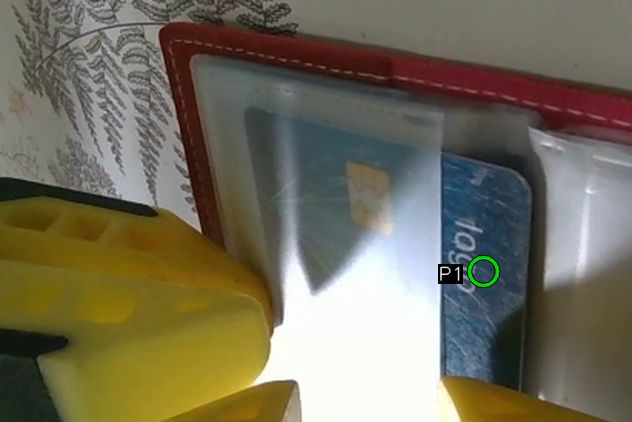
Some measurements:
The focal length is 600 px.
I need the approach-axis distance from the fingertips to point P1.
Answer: about 0.7 cm
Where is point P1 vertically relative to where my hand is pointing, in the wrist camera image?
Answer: up by 2.1 cm
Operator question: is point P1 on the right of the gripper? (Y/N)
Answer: Y
